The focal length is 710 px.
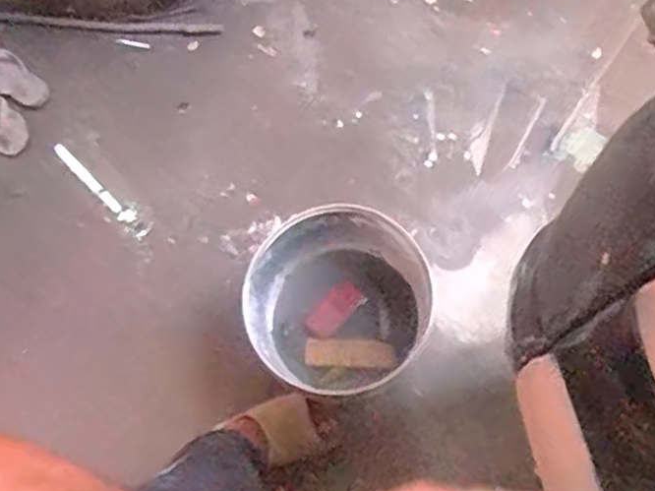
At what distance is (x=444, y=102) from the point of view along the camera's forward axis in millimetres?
1542

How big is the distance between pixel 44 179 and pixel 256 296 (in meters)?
0.64

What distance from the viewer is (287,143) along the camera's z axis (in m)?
1.51

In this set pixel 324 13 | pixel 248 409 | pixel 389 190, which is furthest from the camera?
pixel 324 13

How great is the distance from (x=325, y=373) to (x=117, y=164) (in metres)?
0.64

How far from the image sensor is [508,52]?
1.57 metres

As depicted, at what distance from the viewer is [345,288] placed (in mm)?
1268

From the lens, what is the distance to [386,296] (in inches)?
50.04

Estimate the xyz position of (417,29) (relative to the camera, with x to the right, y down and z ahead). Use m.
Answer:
(0.209, -0.501, 1.603)

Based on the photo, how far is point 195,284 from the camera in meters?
1.43

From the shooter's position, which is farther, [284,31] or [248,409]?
[284,31]

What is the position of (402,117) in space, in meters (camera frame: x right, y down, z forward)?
(0.165, -0.280, 1.525)

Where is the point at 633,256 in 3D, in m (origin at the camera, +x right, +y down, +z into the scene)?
(0.187, 0.007, 0.423)

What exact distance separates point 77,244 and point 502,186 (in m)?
0.88

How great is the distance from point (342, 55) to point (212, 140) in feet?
1.17

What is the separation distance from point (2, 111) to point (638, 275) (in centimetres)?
144.7

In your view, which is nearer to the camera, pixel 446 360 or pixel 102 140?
pixel 446 360

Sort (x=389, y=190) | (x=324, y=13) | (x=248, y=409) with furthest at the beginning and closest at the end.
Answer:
(x=324, y=13), (x=389, y=190), (x=248, y=409)

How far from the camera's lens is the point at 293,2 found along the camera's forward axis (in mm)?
1638

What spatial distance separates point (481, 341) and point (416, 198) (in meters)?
0.32

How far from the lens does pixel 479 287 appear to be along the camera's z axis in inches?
53.78

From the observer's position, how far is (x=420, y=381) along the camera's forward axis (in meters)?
1.37

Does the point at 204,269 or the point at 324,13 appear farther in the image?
the point at 324,13
